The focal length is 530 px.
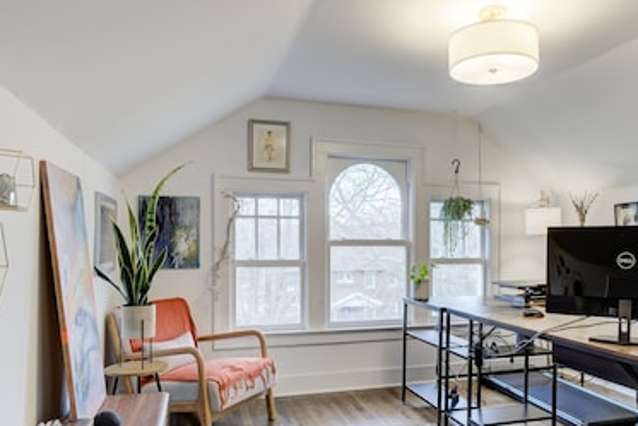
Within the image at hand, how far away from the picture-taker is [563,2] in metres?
2.50

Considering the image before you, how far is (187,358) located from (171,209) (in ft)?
3.73

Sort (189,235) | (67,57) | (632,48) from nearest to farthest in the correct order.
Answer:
1. (67,57)
2. (632,48)
3. (189,235)

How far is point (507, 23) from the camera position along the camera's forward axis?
237cm

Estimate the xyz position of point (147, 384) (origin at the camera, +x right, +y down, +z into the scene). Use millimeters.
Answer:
(-1055, 1077, 3402)

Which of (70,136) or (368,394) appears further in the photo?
(368,394)

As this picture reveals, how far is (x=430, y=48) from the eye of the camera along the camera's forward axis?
3202mm

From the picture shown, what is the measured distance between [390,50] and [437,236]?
6.53 feet

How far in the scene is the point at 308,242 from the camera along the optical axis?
441cm

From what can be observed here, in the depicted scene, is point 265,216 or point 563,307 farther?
point 265,216

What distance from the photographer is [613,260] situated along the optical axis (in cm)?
216

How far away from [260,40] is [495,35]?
1.18m

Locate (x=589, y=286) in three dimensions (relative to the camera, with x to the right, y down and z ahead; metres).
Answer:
(1.20, 0.32, 2.22)

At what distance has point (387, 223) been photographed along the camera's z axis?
183 inches

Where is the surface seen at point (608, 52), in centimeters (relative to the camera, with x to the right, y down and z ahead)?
(174, -96, 309)

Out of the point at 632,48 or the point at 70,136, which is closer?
the point at 70,136

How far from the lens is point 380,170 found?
184 inches

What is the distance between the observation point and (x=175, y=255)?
4138 mm

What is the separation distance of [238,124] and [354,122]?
96cm

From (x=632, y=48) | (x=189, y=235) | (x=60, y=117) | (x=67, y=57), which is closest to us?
(x=67, y=57)

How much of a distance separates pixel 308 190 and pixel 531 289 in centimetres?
192

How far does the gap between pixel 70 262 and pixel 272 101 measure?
252cm

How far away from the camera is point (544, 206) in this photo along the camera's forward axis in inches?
188
